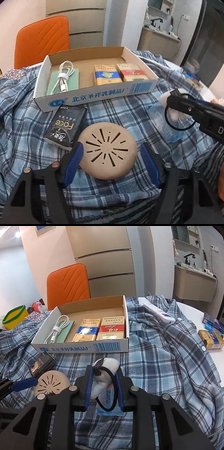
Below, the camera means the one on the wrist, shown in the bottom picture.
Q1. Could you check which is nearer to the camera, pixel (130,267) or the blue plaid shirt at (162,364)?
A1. The blue plaid shirt at (162,364).

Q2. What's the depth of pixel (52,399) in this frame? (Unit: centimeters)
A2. Roughly 6.1 centimeters.

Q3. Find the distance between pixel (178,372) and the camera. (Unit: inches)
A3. Roughly 6.4 inches.

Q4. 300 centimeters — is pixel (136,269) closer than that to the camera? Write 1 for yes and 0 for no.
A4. 1

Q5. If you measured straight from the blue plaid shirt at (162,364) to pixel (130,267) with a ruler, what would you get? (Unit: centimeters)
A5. Roughly 94.9 centimeters.

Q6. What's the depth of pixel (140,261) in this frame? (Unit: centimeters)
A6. Roughly 117.2 centimeters.

